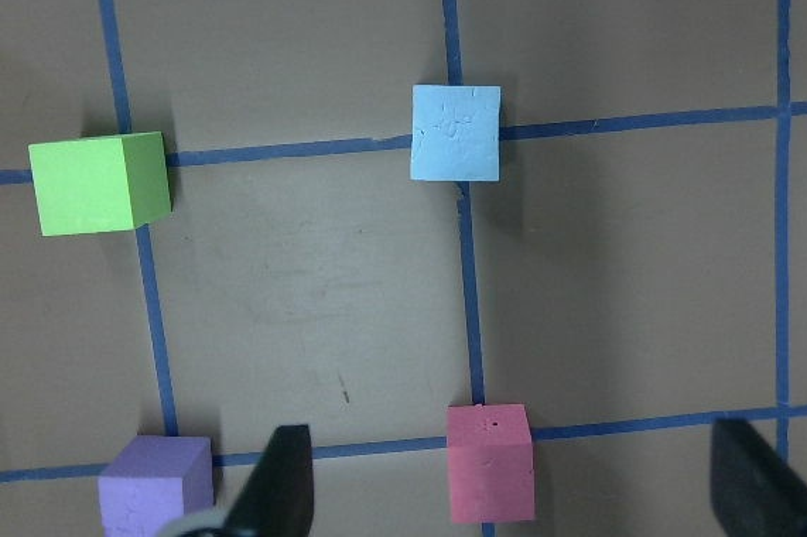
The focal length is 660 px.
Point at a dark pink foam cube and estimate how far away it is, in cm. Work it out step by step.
Position in the image: (488, 437)
Edges: (448, 465), (531, 462)
Size in the image = √((531 − 448)² + (465 − 462)²) = 83 px
Physical size ≈ 5.9 cm
Distance = focal length × physical size ÷ size in the image = 660 × 5.9 ÷ 83 = 46.9 cm
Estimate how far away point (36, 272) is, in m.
0.489
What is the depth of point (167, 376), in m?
0.504
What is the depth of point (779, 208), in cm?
49.3
